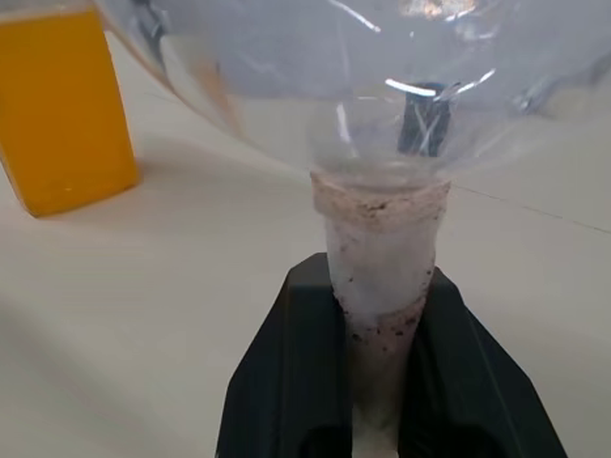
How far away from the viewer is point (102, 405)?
5.44 inches

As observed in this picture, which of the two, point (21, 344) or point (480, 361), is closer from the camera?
point (480, 361)

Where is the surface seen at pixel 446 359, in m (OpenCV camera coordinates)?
(0.017, 0.016, 0.064)

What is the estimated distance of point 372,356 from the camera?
0.069 m

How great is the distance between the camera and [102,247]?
20.9cm

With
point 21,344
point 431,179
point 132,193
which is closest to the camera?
point 431,179

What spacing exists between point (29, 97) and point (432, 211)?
212 mm

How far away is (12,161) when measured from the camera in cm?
22.5

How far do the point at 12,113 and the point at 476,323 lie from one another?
218 mm

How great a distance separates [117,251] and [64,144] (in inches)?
2.52

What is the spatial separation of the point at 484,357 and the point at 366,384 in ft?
0.054

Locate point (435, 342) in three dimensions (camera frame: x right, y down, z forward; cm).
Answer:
(1.7, 1.4, 6.6)

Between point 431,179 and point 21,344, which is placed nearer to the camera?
point 431,179

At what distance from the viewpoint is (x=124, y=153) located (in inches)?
9.85

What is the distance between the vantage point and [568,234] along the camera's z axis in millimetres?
191

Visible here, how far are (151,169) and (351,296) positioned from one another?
0.225 m

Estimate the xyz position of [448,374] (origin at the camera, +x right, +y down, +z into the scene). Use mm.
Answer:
(17, 17, 62)

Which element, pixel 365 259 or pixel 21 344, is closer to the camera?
pixel 365 259

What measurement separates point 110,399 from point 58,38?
0.156 m

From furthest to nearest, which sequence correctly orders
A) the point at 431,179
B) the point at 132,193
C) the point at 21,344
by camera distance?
the point at 132,193 → the point at 21,344 → the point at 431,179

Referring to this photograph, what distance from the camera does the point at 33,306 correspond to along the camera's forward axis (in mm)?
178

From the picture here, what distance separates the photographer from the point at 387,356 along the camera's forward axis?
69 millimetres

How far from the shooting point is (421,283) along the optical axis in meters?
0.066
